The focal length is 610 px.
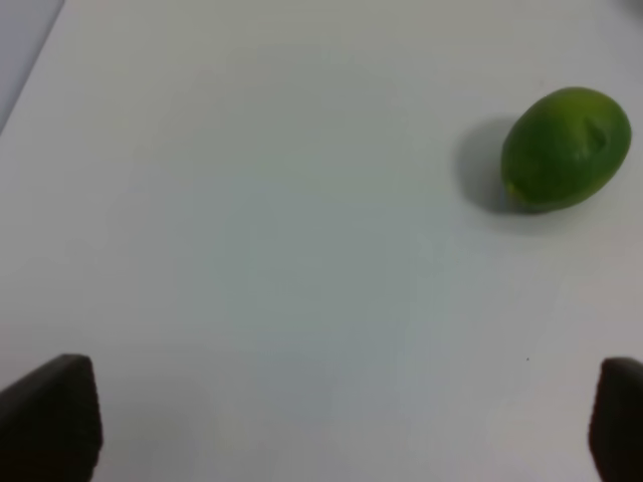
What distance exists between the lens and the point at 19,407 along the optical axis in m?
0.097

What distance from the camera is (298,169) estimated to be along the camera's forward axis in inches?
16.83

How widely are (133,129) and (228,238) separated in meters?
0.117

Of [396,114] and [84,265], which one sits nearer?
[84,265]

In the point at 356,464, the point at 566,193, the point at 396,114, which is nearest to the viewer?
the point at 356,464

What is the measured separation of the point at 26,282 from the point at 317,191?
0.196m

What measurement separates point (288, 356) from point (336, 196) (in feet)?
0.387

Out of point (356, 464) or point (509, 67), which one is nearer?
point (356, 464)

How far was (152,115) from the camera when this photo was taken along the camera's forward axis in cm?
44.9

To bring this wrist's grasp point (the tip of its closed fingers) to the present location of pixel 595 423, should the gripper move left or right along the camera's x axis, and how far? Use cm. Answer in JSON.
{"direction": "right", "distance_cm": 5.1}

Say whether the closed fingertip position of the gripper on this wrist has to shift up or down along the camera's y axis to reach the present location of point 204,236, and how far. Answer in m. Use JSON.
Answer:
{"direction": "up", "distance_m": 0.036}

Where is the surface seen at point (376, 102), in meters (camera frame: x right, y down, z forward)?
(0.036, -0.105, 0.453)

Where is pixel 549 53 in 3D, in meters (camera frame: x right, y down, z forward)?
(0.170, -0.147, 0.471)

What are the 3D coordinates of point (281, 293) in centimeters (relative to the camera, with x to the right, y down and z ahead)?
(-2.9, 3.1, 38.4)

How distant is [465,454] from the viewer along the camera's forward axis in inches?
13.11

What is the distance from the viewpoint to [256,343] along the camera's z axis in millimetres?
367

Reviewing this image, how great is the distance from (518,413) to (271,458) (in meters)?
0.140

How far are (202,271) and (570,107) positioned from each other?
0.801 feet

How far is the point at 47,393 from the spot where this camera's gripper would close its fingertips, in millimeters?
55

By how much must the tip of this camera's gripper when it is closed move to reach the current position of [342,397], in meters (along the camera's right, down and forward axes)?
(0.005, 0.057, 0.227)

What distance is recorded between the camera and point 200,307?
1.245 feet

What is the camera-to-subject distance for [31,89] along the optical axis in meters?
0.460

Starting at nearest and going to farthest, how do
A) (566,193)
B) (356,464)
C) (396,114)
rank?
(356,464)
(566,193)
(396,114)

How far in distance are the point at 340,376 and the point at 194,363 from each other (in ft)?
0.284

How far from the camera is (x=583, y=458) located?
331 millimetres

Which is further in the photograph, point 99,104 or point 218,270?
point 99,104

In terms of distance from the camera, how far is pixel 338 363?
0.361 meters
